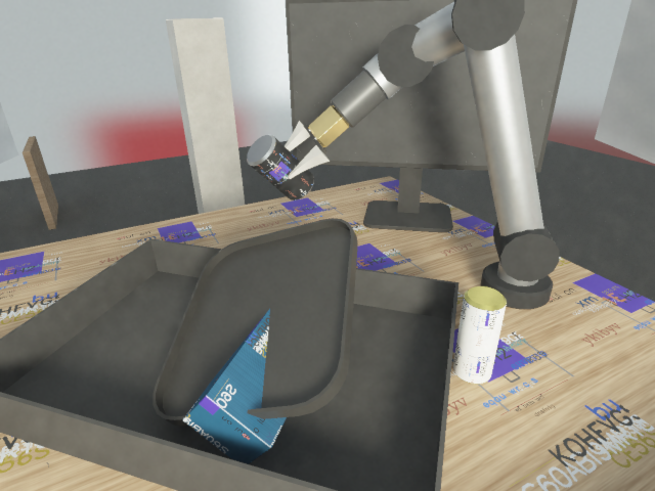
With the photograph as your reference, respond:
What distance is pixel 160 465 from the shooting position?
0.46 meters

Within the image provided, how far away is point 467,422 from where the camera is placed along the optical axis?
54.9cm

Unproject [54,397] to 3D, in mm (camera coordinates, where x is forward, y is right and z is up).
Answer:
(596, -377, -210)

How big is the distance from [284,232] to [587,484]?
1.646ft

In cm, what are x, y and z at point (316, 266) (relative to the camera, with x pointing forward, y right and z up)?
(61.5, -1.5, -3.0)

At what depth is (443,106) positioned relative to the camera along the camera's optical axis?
3.223ft

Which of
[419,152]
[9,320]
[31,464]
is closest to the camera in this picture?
[31,464]

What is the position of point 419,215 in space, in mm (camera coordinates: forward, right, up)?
(1109, 236, 78)

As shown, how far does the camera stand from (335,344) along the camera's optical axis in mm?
505

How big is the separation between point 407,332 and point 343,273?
7.67 inches

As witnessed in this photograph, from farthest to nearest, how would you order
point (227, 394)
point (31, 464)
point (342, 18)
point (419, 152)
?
point (419, 152) > point (342, 18) > point (31, 464) > point (227, 394)

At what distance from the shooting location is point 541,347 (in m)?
0.67

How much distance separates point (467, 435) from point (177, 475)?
0.34 metres

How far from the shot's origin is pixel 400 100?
99.3cm

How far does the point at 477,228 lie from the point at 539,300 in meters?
0.34

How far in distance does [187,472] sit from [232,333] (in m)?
0.18

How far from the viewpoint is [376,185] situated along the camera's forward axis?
1.34 m

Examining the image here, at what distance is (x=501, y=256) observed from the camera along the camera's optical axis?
72.9 cm

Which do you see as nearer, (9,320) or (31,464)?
(31,464)

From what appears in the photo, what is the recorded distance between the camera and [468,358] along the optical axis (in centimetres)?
58.8

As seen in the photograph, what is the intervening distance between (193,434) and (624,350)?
64.0 centimetres

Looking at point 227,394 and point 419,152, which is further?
point 419,152
